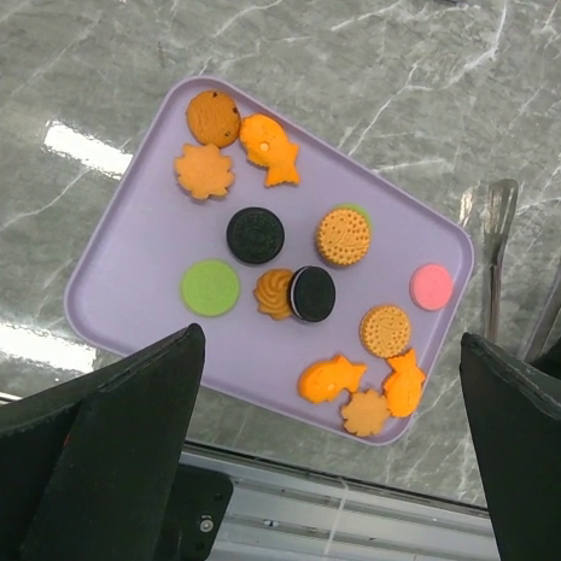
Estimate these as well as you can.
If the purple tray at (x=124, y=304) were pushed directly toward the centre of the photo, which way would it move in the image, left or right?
right
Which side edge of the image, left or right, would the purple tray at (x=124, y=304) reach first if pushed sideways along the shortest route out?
left
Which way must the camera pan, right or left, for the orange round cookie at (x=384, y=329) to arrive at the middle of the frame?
right
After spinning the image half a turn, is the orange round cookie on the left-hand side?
yes
